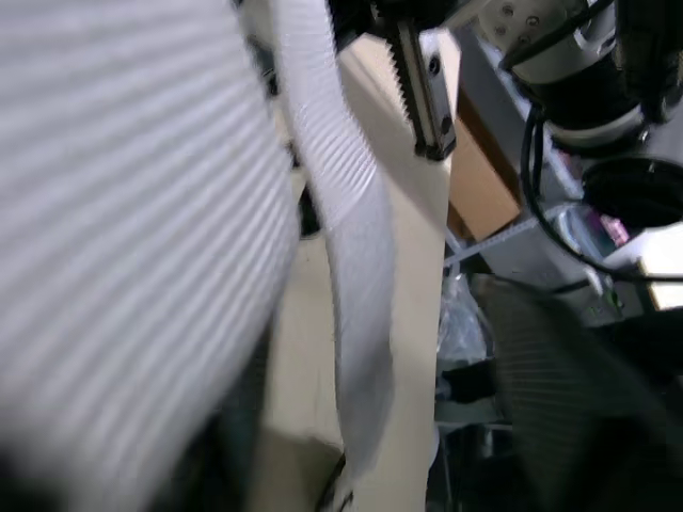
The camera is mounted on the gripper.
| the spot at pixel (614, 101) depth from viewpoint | 21.0 cm |
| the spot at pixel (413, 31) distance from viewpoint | 15.3 cm |
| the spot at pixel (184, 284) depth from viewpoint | 5.4 cm |
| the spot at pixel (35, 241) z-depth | 5.1 cm |
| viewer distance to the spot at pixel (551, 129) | 23.9 cm |
